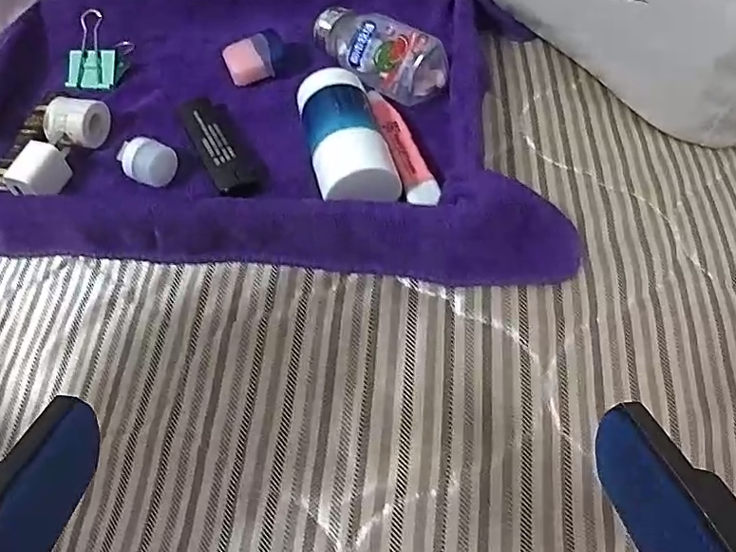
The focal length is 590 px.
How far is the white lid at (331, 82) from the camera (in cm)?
30.0
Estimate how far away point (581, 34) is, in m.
0.295
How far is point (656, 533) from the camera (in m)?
0.080
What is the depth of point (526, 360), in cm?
23.0
